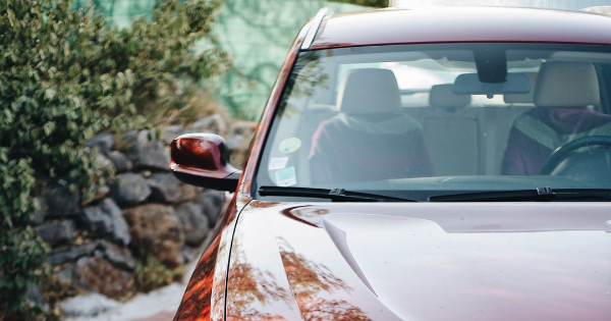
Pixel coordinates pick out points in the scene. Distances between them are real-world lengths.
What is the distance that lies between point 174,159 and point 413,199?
107 centimetres

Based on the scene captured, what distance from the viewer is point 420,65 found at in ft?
10.3

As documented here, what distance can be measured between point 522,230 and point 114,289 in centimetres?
506

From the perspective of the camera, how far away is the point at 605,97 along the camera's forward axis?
9.86 ft

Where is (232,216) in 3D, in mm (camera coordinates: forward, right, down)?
(2471, -246, 189)

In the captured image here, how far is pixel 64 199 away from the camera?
6.14m

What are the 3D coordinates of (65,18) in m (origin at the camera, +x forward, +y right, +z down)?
(5.81, -1.91, -1.13)

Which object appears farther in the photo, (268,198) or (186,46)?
(186,46)

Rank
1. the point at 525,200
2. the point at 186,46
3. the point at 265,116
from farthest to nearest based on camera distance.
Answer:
the point at 186,46 → the point at 265,116 → the point at 525,200

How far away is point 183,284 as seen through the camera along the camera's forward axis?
23.4ft

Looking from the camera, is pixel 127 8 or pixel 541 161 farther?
pixel 127 8

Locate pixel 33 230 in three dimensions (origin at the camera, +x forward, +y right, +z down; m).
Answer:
(5.45, -2.03, 0.52)

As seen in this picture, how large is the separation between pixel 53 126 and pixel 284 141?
3209mm

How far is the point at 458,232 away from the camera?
2195 millimetres

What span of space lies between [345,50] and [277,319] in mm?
1529

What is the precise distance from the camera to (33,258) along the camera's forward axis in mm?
5320

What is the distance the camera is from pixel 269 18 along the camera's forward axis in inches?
392

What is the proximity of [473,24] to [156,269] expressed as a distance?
15.5ft

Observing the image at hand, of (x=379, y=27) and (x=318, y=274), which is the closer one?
(x=318, y=274)

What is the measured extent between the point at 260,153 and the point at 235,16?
709 cm

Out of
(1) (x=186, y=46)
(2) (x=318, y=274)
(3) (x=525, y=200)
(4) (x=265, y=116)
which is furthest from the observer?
(1) (x=186, y=46)

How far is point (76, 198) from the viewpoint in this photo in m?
6.26

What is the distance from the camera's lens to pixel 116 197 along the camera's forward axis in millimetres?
6848
